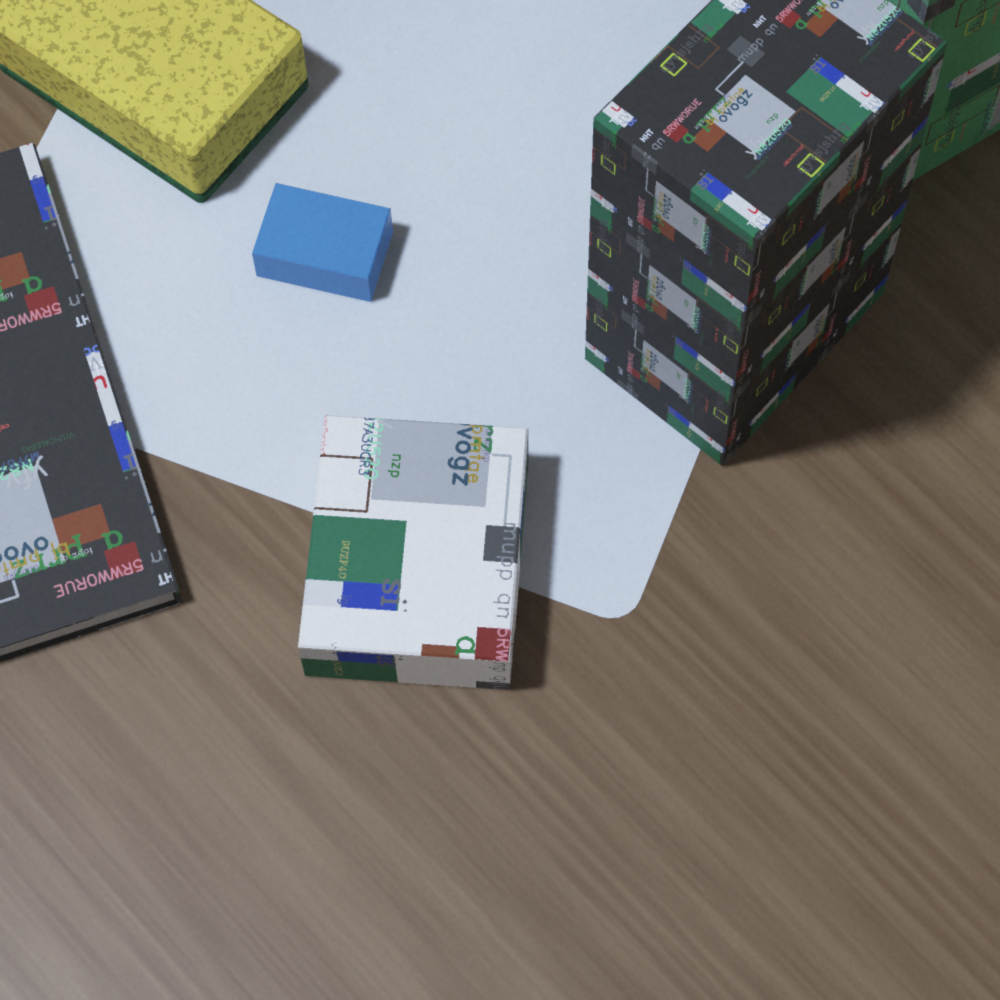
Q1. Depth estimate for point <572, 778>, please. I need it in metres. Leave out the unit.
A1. 0.929

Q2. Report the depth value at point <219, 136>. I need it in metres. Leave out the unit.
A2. 0.995

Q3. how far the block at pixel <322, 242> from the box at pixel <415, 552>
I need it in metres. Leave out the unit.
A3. 0.133

